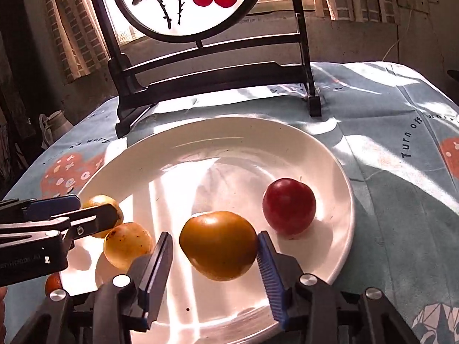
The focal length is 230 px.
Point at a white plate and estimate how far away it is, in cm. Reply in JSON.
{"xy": [220, 163], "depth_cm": 25.0}
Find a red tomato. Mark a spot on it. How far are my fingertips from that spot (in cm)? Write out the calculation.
Where the fingertips would meet: at (218, 242), depth ≈ 12.9 cm
Red tomato: at (288, 201), depth ≈ 14.5 cm
Ahead = object depth − fingertip depth = 14.5 − 12.9 = 1.6 cm
Right of the fingertips ≈ 4.6 cm
Down from the fingertips ≈ -2.2 cm
Total distance = √(ahead² + right² + down²) = √(1.6² + 4.6² + (-2.2)²) = 5.3 cm
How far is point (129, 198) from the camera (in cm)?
23.7
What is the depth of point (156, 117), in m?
0.414
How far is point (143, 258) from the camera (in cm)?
9.2
